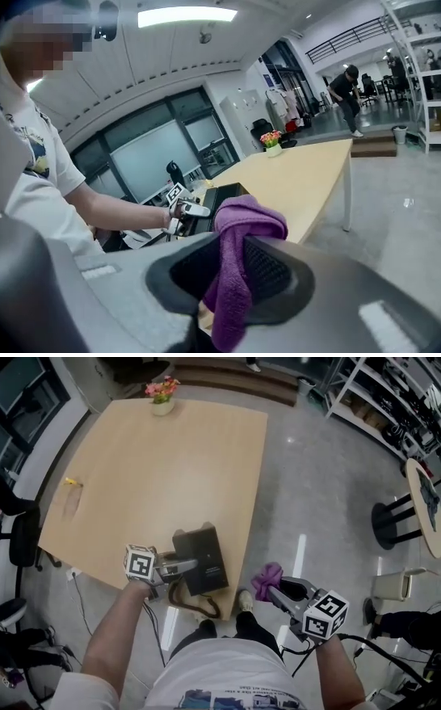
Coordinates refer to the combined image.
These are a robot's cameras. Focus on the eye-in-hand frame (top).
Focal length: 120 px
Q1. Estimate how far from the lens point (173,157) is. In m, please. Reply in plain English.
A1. Point (173,157) appears at a camera distance of 2.526 m.

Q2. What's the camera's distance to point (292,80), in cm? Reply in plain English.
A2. Measured from the camera, point (292,80) is 346.3 cm away.

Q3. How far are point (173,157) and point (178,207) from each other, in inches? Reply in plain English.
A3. In the real scene, point (173,157) and point (178,207) are separated by 94.3 in, point to point.

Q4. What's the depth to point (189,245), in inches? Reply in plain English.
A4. In camera coordinates, point (189,245) has a depth of 3.1 in.

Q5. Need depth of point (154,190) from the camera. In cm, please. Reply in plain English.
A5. The distance between the lens and point (154,190) is 239.5 cm.

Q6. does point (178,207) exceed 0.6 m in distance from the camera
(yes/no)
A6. no

